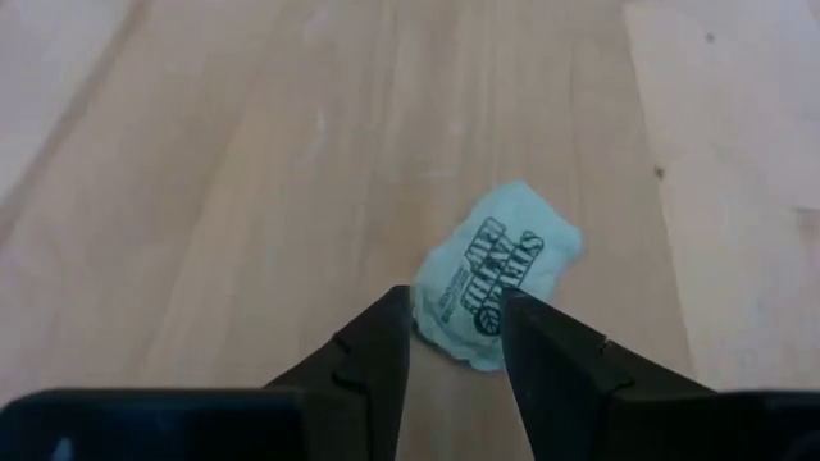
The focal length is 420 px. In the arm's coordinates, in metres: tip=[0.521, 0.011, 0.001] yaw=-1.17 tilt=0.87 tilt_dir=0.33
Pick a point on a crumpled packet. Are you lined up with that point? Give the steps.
Crumpled packet: at (441, 336)
Where the gripper would land, going straight down: (451, 303)
Gap right in the image ~ -0.003 m
Gap up in the image ~ -0.010 m
Image right, in the arm's axes = (cos(yaw), sin(yaw)) = (cos(-1.17), sin(-1.17)) = (0.390, -0.921)
Image up, in the arm's axes = (-sin(yaw), cos(yaw)) = (0.921, 0.390)
Move = gap right * image right + gap up * image up = -0.003 * (0.390, -0.921) + (-0.010) * (0.921, 0.390) = (-0.010, -0.001) m
Target = tip + move = (0.521, 0.011) + (-0.010, -0.001) = (0.511, 0.010) m
Length of the move = sqrt((-0.010)**2 + (-0.001)**2) = 0.010 m
Lined up (within 0.02 m)? 0.010 < 0.02, so yes
